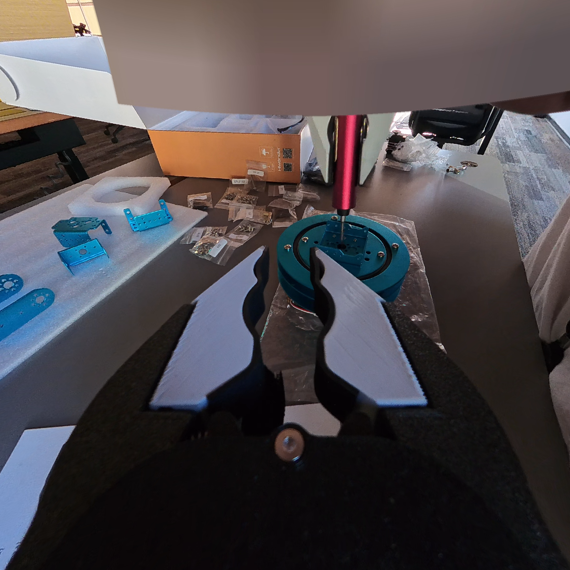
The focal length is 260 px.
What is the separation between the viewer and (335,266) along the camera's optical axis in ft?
0.38

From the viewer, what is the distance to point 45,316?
0.28 metres

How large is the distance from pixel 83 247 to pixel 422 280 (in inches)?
16.53

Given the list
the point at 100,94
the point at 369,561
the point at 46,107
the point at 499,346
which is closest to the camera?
the point at 369,561

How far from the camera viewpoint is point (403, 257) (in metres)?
0.23

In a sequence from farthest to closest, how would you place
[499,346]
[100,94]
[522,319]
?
[100,94]
[522,319]
[499,346]

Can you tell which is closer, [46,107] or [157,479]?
[157,479]

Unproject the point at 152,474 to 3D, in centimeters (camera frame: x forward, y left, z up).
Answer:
(5.0, 2.4, -3.4)

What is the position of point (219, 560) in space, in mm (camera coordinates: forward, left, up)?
(41, 10, -40)

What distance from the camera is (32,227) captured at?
401 mm

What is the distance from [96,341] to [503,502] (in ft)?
1.02

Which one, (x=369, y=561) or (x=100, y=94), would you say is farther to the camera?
(x=100, y=94)

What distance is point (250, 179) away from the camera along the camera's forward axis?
1.591ft

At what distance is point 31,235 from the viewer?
1.269ft

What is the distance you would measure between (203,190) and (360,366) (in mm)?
493

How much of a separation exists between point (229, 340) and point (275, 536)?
4.7 centimetres

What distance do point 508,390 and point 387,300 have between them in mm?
129

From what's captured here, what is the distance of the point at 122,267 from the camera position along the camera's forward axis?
0.33m

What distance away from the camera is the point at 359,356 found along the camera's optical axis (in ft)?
0.24

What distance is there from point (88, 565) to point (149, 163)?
68.4 cm

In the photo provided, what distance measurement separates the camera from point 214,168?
504 mm

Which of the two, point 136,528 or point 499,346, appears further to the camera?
point 499,346

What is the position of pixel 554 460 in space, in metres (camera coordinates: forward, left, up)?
(0.186, -0.193, -0.124)
